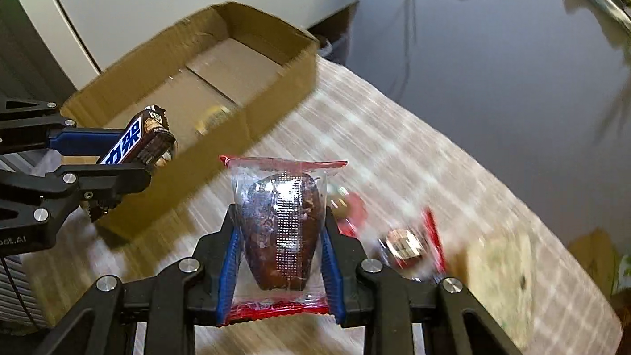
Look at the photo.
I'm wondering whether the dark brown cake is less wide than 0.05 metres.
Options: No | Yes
Yes
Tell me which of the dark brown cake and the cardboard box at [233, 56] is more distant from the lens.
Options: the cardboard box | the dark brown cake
the cardboard box
